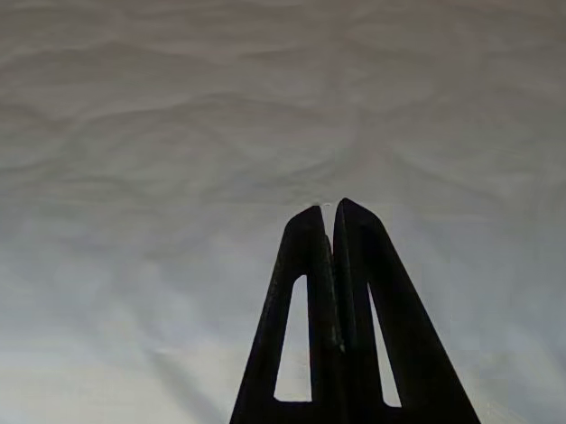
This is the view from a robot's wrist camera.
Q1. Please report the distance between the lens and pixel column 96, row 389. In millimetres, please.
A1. 454 millimetres

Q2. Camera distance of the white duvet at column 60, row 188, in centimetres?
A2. 53.2 centimetres

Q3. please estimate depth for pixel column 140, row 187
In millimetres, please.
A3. 533 millimetres

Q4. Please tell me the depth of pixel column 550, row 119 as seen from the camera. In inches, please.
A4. 24.0 inches

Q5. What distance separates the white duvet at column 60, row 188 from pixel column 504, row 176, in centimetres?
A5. 40.4 centimetres

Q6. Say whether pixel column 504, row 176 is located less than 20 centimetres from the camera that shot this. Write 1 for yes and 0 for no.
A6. 0

